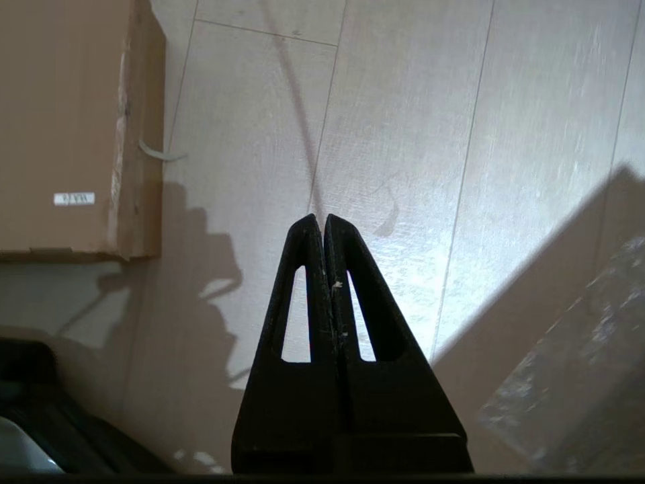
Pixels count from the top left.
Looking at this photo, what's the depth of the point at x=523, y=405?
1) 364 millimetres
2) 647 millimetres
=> 2) 647 millimetres
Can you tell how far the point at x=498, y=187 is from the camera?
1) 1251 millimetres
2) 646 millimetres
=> 2) 646 millimetres
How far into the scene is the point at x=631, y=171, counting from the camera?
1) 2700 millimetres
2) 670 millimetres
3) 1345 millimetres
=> 2) 670 millimetres
